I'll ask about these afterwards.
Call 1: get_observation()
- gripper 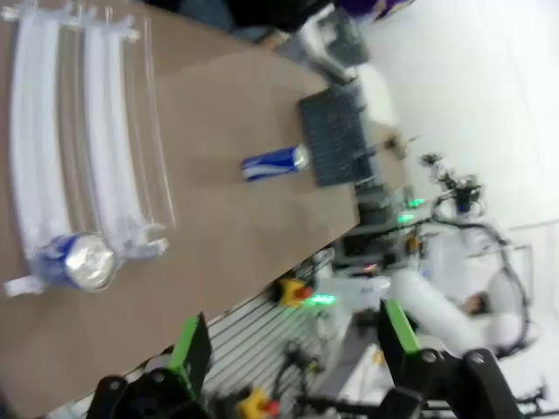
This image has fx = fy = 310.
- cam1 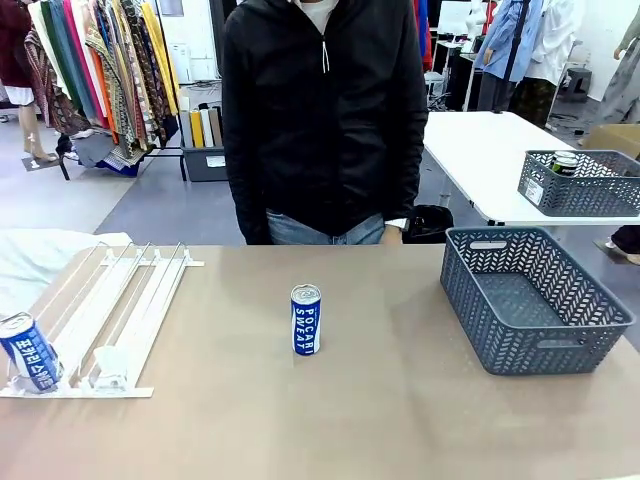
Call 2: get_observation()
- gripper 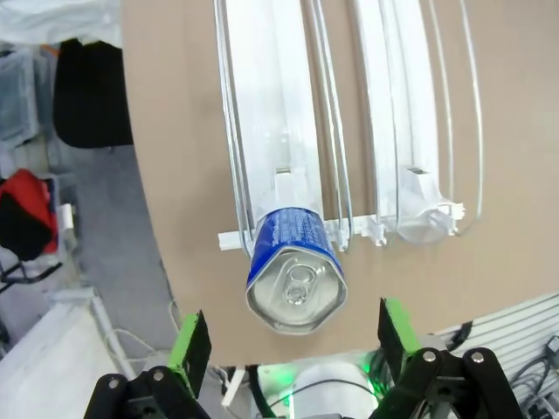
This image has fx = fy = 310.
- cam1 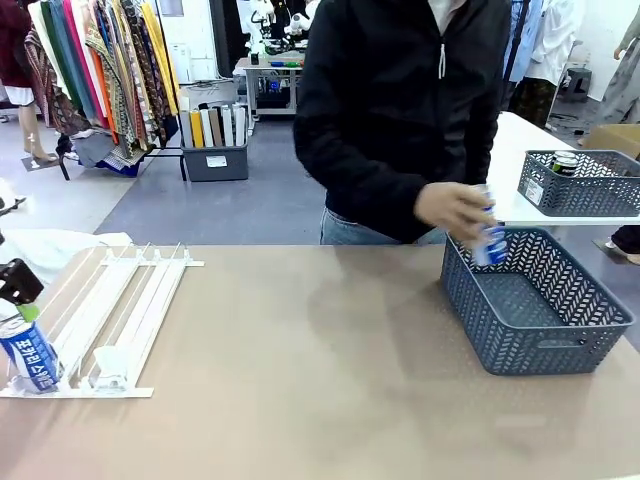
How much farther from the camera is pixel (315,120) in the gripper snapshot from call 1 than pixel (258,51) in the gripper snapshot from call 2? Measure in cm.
63 centimetres

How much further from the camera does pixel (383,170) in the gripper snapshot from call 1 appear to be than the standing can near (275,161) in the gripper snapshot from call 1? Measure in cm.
186 centimetres

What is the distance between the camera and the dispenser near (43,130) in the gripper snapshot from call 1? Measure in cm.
30 centimetres

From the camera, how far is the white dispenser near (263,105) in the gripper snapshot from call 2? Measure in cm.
26 centimetres

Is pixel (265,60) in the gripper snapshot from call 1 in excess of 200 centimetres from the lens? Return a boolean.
false

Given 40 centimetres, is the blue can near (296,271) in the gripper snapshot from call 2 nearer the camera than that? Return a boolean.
true

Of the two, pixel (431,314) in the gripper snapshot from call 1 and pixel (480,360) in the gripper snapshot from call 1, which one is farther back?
pixel (431,314) in the gripper snapshot from call 1

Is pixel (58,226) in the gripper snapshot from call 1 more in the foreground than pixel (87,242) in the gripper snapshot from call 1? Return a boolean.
false

